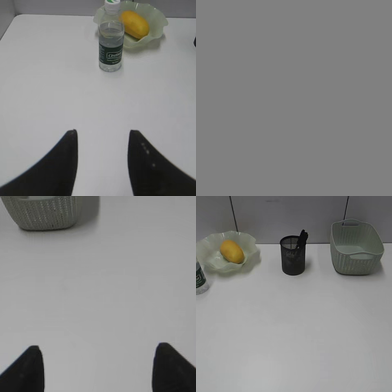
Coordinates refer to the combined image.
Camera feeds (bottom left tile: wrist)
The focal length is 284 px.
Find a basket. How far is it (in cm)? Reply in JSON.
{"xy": [45, 205], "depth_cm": 48.9}
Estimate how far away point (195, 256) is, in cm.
47.5
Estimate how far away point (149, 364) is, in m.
0.36
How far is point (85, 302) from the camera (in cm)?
43.0
